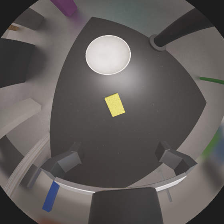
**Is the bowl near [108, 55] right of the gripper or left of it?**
left

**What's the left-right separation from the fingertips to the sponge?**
0.008 m left

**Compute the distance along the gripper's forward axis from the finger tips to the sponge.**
0.247 m

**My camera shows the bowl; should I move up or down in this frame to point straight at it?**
up

